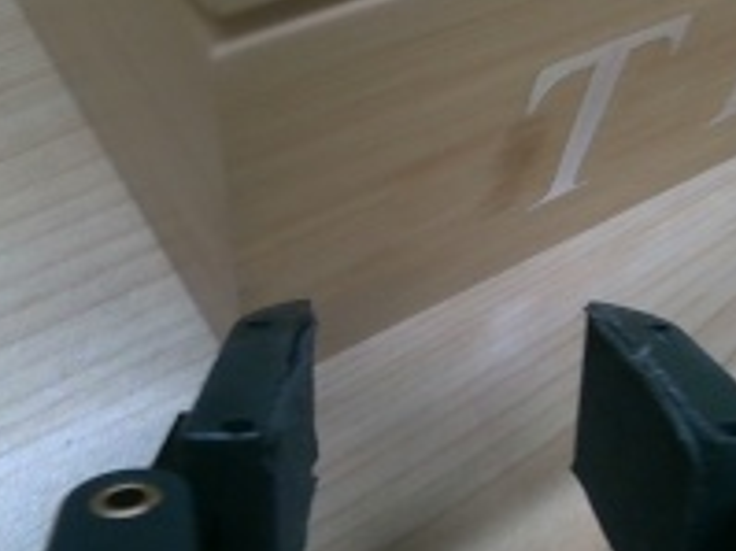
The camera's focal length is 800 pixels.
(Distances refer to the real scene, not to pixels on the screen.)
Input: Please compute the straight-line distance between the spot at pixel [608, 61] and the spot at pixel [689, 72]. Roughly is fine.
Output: Approximately 26 mm.
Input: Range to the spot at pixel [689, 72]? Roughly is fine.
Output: Approximately 140 mm.
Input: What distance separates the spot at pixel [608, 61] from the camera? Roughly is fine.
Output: Approximately 123 mm.
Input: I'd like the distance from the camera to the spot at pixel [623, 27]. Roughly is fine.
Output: Approximately 119 mm.
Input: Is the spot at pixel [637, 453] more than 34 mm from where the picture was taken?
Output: Yes.
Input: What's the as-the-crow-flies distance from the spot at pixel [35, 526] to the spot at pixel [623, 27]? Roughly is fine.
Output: Approximately 118 mm.
